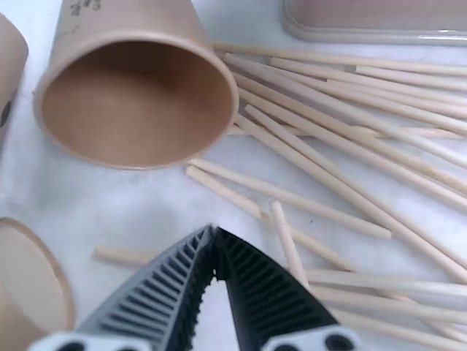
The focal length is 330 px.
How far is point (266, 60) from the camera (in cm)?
16.5
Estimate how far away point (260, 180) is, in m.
0.149
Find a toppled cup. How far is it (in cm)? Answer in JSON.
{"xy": [139, 102], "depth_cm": 15.3}
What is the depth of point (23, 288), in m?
0.130
